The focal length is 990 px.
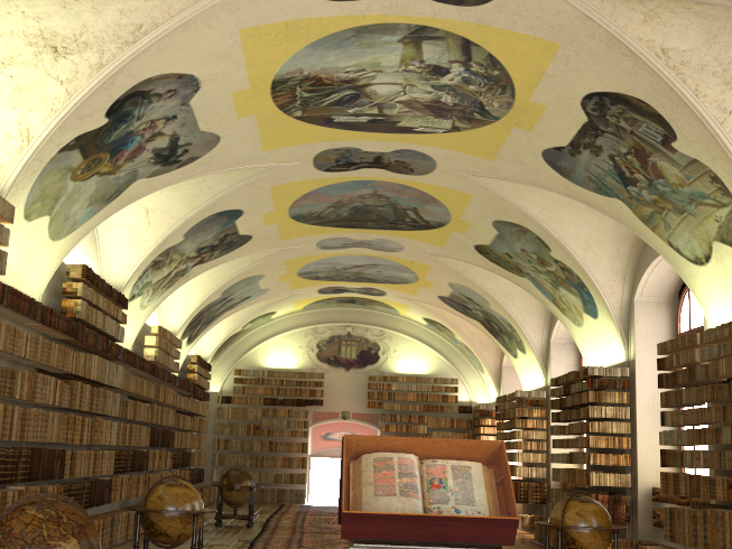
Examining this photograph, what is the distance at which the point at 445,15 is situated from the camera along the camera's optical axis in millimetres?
12866

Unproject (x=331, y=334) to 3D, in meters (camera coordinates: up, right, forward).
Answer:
(-2.31, -1.35, 38.56)

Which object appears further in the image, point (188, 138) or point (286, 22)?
point (188, 138)

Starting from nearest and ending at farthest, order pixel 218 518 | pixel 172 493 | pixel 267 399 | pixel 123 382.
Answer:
pixel 172 493 < pixel 123 382 < pixel 218 518 < pixel 267 399

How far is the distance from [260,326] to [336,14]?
26406mm

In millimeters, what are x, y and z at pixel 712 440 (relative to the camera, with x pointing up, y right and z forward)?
(-2330, 4857, 14125)

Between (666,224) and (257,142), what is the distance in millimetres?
7101

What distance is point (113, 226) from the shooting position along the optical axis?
2027cm

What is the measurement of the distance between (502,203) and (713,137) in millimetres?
7464

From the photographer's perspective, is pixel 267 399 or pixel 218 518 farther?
pixel 267 399

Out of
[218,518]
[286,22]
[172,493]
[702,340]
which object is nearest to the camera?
[286,22]

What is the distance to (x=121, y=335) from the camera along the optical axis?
66.2ft

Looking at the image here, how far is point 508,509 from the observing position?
7.16 m

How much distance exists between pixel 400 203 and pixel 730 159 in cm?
1011

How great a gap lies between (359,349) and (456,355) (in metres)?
3.78

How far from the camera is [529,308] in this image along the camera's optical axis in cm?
2850

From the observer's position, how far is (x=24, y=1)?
11.3 metres

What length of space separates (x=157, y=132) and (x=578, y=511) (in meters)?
8.37

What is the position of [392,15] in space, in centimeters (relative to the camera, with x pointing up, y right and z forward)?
(341, 35, 1296)

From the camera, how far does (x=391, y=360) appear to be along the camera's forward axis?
3850 centimetres

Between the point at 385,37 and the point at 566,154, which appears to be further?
the point at 566,154

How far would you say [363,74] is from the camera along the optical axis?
15.0 metres

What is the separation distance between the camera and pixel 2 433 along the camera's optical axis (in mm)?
12946
